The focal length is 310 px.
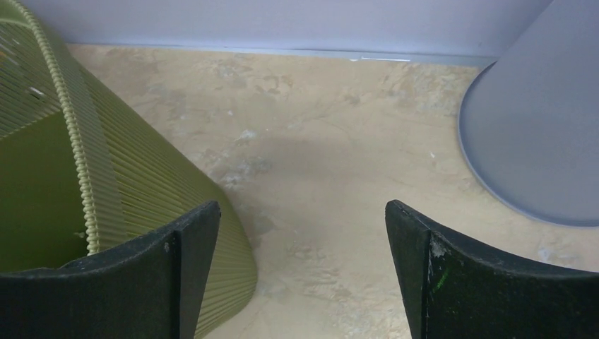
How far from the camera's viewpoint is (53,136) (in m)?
0.263

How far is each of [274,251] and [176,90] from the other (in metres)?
0.300

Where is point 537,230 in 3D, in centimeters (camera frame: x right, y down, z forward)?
(28.3, 6.9, 36.5)

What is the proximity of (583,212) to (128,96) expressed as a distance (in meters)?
0.645

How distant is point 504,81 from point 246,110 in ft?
1.091

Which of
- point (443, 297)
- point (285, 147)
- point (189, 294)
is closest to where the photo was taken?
point (443, 297)

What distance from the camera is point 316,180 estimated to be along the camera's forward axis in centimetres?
41.5

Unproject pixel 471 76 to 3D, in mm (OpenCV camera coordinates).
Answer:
(238, -139, 433)

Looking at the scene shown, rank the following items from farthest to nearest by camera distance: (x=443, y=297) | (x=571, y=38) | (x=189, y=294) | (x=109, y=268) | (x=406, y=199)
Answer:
(x=406, y=199), (x=571, y=38), (x=189, y=294), (x=443, y=297), (x=109, y=268)

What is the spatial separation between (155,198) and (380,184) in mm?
289

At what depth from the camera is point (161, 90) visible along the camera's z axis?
0.489 m

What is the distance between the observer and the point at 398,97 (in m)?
0.437

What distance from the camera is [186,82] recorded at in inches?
19.22

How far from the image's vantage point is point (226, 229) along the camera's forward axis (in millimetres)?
319

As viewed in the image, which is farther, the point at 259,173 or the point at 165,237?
the point at 259,173

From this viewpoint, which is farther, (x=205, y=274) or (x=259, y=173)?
(x=259, y=173)

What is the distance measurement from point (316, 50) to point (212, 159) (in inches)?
9.15

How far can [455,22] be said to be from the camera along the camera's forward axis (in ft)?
1.339

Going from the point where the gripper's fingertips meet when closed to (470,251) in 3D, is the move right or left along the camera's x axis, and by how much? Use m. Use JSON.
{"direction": "right", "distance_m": 0.047}

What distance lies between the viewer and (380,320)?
1.172ft

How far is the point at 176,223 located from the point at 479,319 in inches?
3.83

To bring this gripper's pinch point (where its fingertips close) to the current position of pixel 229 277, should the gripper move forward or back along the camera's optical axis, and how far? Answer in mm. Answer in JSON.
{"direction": "forward", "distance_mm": 142}

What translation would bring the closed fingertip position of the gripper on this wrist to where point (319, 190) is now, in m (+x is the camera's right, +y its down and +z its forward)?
(0.021, 0.006, 0.262)

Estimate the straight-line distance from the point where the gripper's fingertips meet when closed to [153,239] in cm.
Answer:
7.2

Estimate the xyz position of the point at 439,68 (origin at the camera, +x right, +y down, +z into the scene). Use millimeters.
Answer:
(195, -153, 442)

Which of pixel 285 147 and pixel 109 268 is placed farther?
pixel 285 147

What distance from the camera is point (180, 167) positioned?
255 mm
